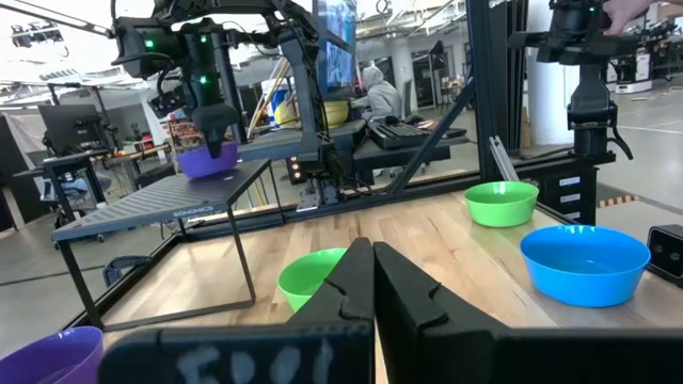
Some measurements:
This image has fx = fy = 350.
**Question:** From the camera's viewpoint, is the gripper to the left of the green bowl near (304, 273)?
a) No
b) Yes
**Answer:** a

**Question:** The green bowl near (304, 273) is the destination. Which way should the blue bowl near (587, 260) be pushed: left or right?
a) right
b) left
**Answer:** b

